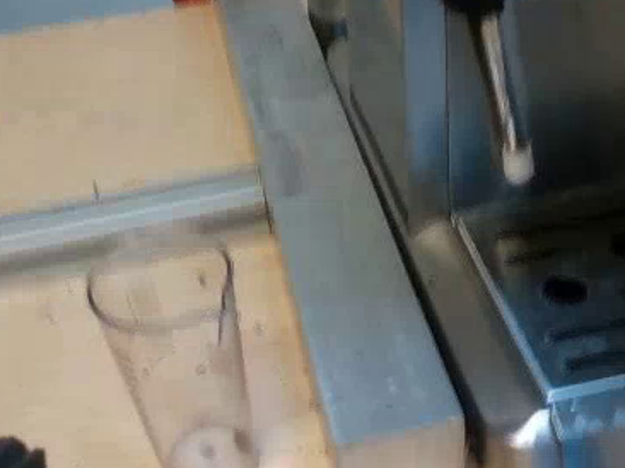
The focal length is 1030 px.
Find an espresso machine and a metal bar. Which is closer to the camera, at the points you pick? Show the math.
Espresso machine: at (591, 58), depth ≈ 42.2 cm
Metal bar: at (216, 205), depth ≈ 52.5 cm
Compare the depths: 42.2 < 52.5
Answer: espresso machine
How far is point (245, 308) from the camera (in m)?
0.506
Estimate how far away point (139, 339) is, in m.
0.369
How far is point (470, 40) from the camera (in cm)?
40.4
